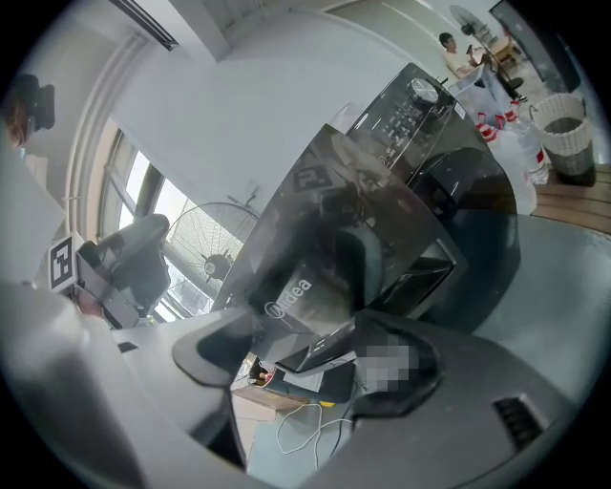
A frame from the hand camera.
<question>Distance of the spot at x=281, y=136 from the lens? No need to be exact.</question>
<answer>The spot at x=281, y=136 has a depth from the camera of 85 centimetres.</answer>
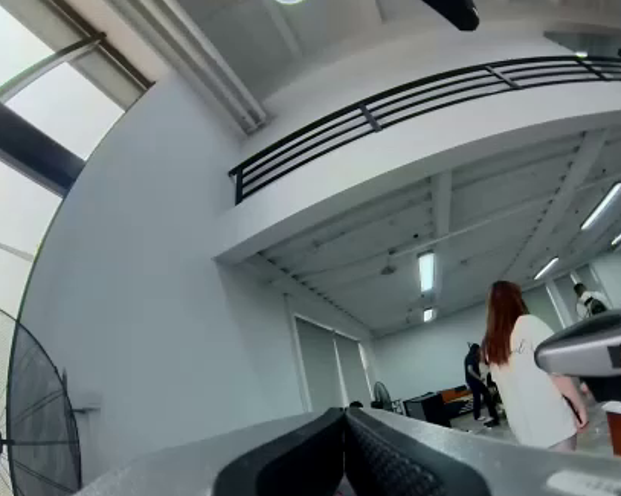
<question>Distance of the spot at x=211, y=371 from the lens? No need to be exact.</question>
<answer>The spot at x=211, y=371 has a depth from the camera of 137 centimetres.</answer>
